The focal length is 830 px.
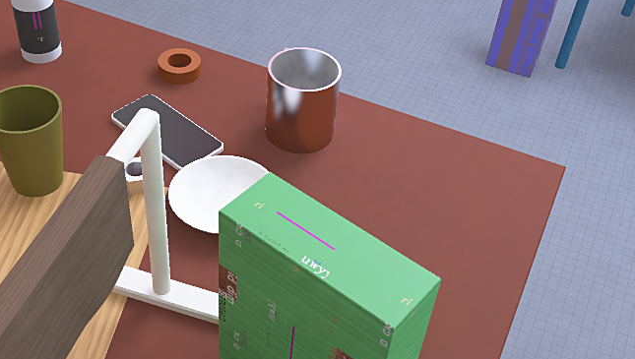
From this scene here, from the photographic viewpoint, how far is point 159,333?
804mm

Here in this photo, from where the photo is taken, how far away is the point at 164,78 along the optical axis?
1.090 metres

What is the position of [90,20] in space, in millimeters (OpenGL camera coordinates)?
(-326, 229, -1182)

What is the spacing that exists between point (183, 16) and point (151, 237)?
1613 mm

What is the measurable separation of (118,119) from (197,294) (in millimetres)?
297

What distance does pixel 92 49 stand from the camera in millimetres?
1131

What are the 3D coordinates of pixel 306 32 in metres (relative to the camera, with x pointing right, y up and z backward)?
(-0.030, 0.400, -2.270)

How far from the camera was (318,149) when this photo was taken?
1.016 metres

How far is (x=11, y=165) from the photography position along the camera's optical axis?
2.899ft

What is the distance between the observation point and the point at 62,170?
0.932 m

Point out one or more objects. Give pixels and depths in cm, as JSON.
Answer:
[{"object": "phone", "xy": [174, 132], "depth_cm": 100.9}]

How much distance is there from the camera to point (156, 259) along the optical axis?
785 mm

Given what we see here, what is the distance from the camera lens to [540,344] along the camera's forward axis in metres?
1.577
